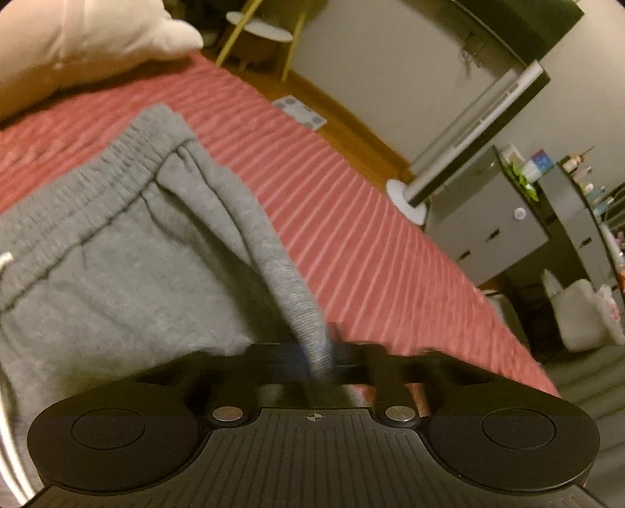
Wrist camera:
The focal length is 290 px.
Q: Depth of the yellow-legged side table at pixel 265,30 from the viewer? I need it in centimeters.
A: 115.8 centimeters.
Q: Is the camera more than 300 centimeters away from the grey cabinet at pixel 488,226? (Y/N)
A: N.
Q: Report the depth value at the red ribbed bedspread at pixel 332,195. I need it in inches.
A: 11.6 inches.
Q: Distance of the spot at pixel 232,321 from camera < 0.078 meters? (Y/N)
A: N.
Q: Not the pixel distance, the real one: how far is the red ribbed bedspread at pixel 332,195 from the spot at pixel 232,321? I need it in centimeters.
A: 17.7 centimeters.
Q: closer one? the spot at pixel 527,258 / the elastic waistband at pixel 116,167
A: The elastic waistband at pixel 116,167.
